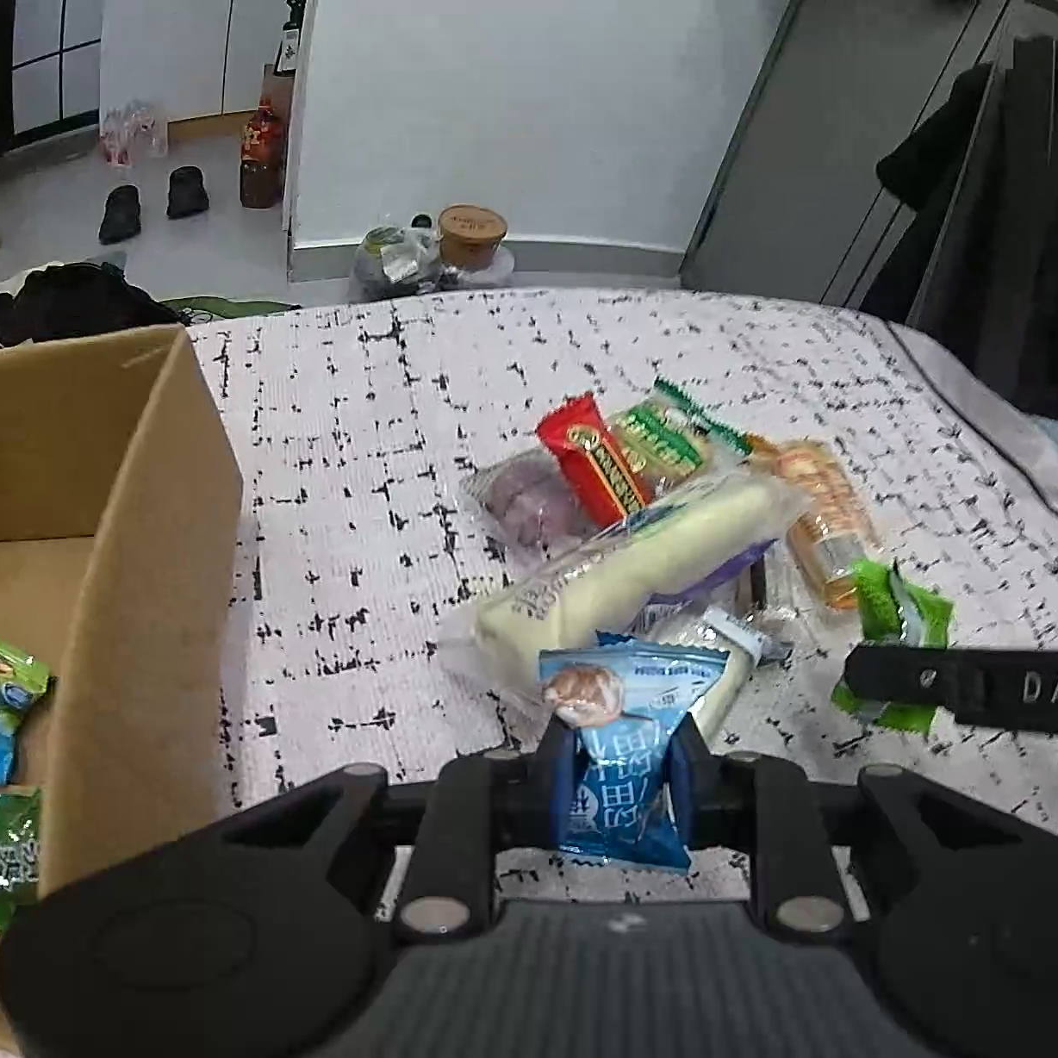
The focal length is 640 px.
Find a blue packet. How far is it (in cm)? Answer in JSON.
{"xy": [624, 698], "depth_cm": 14.3}
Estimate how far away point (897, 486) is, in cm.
36.2
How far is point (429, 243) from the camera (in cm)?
106.7
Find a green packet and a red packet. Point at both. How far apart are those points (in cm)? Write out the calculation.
Green packet: pixel (897, 612), depth ≈ 20.3 cm
Red packet: pixel (595, 468), depth ≈ 25.0 cm
Gap across the image ≈ 11.7 cm
Depth gap = 25.0 − 20.3 = 4.7 cm
Straight-line distance = √(gap across the image² + depth gap²) = √(11.7² + 4.7²) = 12.6 cm
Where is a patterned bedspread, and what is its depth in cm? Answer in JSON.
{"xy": [356, 413], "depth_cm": 29.5}
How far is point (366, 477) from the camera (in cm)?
27.2
